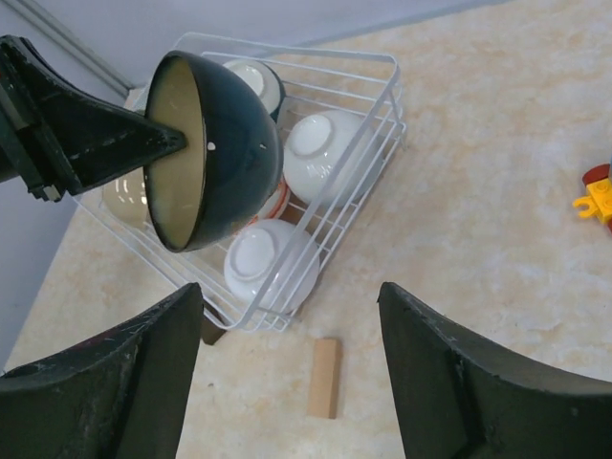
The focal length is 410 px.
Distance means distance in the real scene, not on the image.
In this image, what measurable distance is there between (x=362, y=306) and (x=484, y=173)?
188mm

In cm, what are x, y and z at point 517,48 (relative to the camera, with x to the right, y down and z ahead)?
(24.2, -20.7, 47.2)

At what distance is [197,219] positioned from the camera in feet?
0.732

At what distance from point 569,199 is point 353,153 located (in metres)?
0.208

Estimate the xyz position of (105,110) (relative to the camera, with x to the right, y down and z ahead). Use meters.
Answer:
(-0.135, -0.080, 0.276)

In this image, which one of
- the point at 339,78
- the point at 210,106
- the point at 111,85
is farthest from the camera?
the point at 111,85

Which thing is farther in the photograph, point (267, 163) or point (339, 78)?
point (339, 78)

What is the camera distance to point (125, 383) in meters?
0.080

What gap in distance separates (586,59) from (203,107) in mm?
422

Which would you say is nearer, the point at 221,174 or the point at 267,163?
the point at 221,174

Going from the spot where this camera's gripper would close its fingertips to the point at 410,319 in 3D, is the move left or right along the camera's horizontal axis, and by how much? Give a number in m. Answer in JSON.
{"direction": "right", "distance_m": 0.033}

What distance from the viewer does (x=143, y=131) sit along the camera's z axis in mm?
291

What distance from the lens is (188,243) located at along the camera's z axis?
237 millimetres

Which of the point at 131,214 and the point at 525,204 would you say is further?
the point at 131,214

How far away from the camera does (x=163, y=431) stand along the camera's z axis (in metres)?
0.102

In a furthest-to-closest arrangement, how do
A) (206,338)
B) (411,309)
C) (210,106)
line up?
1. (206,338)
2. (210,106)
3. (411,309)

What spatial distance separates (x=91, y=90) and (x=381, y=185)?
723 millimetres

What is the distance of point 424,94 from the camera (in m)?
0.510

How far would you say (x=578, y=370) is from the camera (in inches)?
12.83

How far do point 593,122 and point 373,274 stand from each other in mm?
259

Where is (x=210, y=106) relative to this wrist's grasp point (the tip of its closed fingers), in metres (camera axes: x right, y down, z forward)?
(-0.043, -0.084, 0.062)

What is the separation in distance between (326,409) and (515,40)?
459mm

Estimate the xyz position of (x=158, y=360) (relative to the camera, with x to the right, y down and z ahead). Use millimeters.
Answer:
(-35, 32, 98)

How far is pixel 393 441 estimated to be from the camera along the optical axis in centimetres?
37.0

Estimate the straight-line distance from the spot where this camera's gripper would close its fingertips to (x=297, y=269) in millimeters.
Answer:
275

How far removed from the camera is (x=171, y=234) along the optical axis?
0.281 m

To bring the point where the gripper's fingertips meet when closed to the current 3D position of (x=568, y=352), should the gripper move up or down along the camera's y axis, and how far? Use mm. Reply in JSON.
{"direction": "down", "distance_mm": 78}
